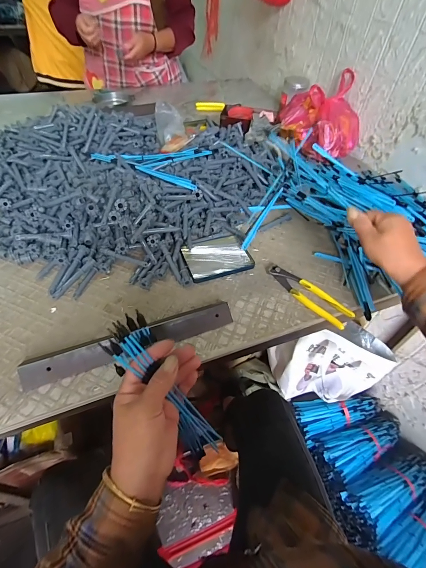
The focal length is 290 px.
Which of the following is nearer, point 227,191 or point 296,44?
point 227,191

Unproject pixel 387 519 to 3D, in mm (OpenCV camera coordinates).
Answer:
(449, 608, 759)

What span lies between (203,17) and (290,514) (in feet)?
6.821

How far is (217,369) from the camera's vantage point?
1.072m

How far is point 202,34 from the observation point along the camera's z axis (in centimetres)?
158.1

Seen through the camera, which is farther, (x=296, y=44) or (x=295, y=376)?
(x=296, y=44)

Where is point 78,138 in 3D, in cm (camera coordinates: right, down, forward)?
(-33.3, -36.0, 72.8)

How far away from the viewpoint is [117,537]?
0.248 metres

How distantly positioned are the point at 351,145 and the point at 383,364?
0.619 metres

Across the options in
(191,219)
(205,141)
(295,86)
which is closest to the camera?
(191,219)

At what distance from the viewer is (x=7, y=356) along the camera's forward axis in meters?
0.438

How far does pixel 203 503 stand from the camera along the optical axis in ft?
3.038

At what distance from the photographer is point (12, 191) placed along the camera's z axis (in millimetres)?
670

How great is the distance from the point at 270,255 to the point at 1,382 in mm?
498

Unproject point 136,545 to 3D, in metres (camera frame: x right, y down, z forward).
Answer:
(-0.066, 0.225, 0.254)

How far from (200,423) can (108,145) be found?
0.680 meters

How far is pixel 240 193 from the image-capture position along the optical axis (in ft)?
2.299

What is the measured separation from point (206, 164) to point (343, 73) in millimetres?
513

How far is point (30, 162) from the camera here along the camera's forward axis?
0.710 metres

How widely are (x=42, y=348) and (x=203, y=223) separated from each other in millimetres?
378

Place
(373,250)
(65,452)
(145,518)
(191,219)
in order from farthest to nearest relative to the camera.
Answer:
1. (65,452)
2. (191,219)
3. (373,250)
4. (145,518)

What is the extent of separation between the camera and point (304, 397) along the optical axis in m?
0.966

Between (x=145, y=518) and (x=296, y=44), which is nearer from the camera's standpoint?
(x=145, y=518)
